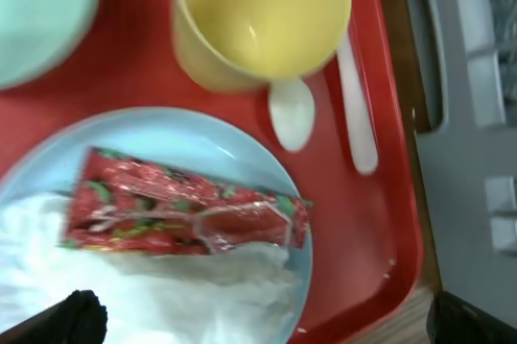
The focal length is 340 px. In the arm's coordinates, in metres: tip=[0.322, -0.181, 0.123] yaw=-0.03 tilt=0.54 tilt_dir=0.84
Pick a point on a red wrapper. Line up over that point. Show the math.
Red wrapper: at (188, 209)
Spot straight below the gripper: (197, 237)
Gap right in the image ~ -0.005 m
Gap up in the image ~ 0.017 m
Image right, in the arm's axes = (cos(yaw), sin(yaw)) = (cos(-0.03), sin(-0.03)) = (1.000, -0.030)
Image up, in the arm's axes = (-sin(yaw), cos(yaw)) = (0.030, 1.000)
Move = gap right * image right + gap up * image up = -0.005 * (1.000, -0.030) + 0.017 * (0.030, 1.000) = (-0.004, 0.017) m
Target = tip + move = (0.322, -0.181) + (-0.004, 0.017) = (0.318, -0.164) m
Distance to move = sqrt((-0.004)**2 + 0.017**2) = 0.017 m
Lined up already (within 0.02 m)? 0.017 < 0.02, so yes
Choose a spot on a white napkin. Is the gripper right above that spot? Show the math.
White napkin: at (141, 302)
Spot straight below the gripper: (197, 237)
Gap right in the image ~ -0.031 m
Gap up in the image ~ -0.034 m
Image right, in the arm's axes = (cos(yaw), sin(yaw)) = (cos(-0.03), sin(-0.03)) = (1.000, -0.030)
Image up, in the arm's axes = (-sin(yaw), cos(yaw)) = (0.030, 1.000)
Move = gap right * image right + gap up * image up = -0.031 * (1.000, -0.030) + (-0.034) * (0.030, 1.000) = (-0.032, -0.033) m
Target = tip + move = (0.322, -0.181) + (-0.032, -0.033) = (0.290, -0.214) m
Distance to move = sqrt((-0.032)**2 + (-0.033)**2) = 0.046 m
Lined up (within 0.02 m)? 0.046 >= 0.02, so no
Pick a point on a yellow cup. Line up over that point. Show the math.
Yellow cup: at (257, 38)
Spot straight below the gripper: (197, 237)
Gap right in the image ~ 0.040 m
Gap up in the image ~ 0.125 m
Image right, in the arm's axes = (cos(yaw), sin(yaw)) = (cos(-0.03), sin(-0.03)) = (1.000, -0.030)
Image up, in the arm's axes = (-sin(yaw), cos(yaw)) = (0.030, 1.000)
Move = gap right * image right + gap up * image up = 0.040 * (1.000, -0.030) + 0.125 * (0.030, 1.000) = (0.044, 0.124) m
Target = tip + move = (0.322, -0.181) + (0.044, 0.124) = (0.366, -0.057) m
Distance to move = sqrt(0.044**2 + 0.124**2) = 0.132 m
Lined up already (within 0.02 m)? 0.132 >= 0.02, so no
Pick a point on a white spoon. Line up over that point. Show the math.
White spoon: at (291, 109)
Spot straight below the gripper: (197, 237)
Gap right in the image ~ 0.067 m
Gap up in the image ~ 0.081 m
Image right, in the arm's axes = (cos(yaw), sin(yaw)) = (cos(-0.03), sin(-0.03)) = (1.000, -0.030)
Image up, in the arm's axes = (-sin(yaw), cos(yaw)) = (0.030, 1.000)
Move = gap right * image right + gap up * image up = 0.067 * (1.000, -0.030) + 0.081 * (0.030, 1.000) = (0.069, 0.079) m
Target = tip + move = (0.322, -0.181) + (0.069, 0.079) = (0.391, -0.102) m
Distance to move = sqrt(0.069**2 + 0.079**2) = 0.105 m
Lined up already (within 0.02 m)? 0.105 >= 0.02, so no
